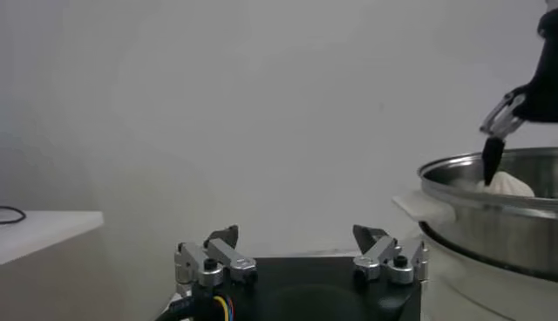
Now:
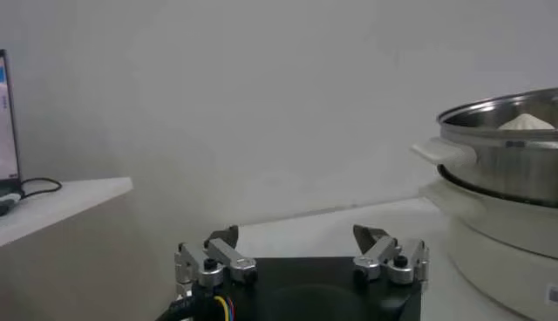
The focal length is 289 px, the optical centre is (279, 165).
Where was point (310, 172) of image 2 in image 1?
[293, 213]
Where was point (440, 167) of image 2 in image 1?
[422, 223]
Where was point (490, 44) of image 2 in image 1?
[468, 100]
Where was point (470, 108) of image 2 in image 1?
[449, 162]
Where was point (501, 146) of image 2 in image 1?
[479, 207]
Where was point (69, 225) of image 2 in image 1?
[31, 256]
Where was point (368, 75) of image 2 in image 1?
[353, 121]
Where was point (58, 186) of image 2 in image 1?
[21, 216]
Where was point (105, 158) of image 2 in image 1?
[80, 186]
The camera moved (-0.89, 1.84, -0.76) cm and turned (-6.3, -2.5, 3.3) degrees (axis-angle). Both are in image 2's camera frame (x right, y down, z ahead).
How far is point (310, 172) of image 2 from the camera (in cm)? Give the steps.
Same point in image 1: (293, 213)
Lens distortion: small
With the camera's turn undone = (293, 213) rotated by (6.3, 2.5, -3.3) degrees = (307, 180)
Parallax in y = 180 - 172 = 8 px, too small to triangulate
Depth by eye ~ 68.4 cm
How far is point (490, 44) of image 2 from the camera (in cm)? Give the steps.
Same point in image 1: (468, 100)
Lens distortion: small
With the camera's turn undone = (468, 100) rotated by (6.3, 2.5, -3.3) degrees = (488, 51)
Parallax in y = 51 - 44 = 7 px, too small to triangulate
Depth by eye ~ 58.3 cm
